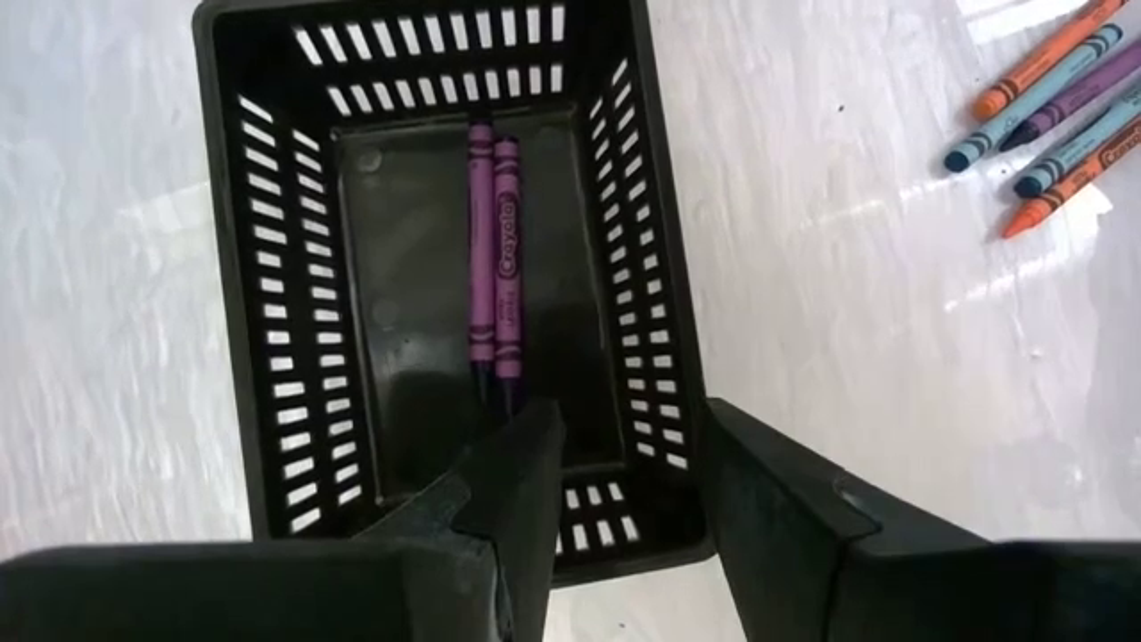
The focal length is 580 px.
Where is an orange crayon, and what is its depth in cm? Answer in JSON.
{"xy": [988, 98], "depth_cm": 21.0}
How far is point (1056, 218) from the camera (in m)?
0.22
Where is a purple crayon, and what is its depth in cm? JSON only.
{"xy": [1111, 77], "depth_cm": 21.5}
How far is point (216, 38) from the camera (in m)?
0.14
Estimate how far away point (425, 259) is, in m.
0.19
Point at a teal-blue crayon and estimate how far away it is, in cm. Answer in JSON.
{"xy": [1099, 43], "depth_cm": 21.4}
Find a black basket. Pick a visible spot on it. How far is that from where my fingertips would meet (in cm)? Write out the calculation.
Where the fingertips would meet: at (629, 427), depth ≈ 11.0 cm
Black basket: at (346, 82), depth ≈ 17.1 cm
Forward = object depth - fingertip depth = 17.1 - 11.0 = 6.1 cm
Right of the fingertips ≈ -7.8 cm
Down from the fingertips ≈ -9.2 cm
Total distance = sqrt(forward^2 + right^2 + down^2) = sqrt(6.1^2 + (-7.8)^2 + (-9.2)^2) = 13.5 cm
